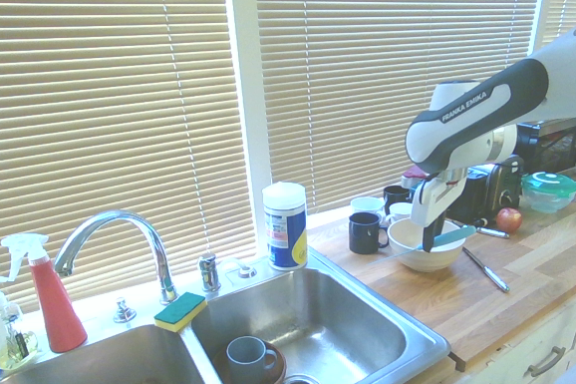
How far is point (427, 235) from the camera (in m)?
0.83
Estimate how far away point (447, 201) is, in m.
0.80
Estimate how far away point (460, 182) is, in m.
0.83
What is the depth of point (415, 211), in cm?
73.7
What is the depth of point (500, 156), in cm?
63.3
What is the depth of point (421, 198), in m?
0.72
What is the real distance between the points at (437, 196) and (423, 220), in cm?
6.1
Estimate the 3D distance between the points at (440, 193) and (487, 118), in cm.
27.6
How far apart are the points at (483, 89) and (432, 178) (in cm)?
24.7
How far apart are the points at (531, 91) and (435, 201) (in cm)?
32.1
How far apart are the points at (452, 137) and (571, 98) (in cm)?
14.9
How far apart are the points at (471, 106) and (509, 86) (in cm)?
5.7
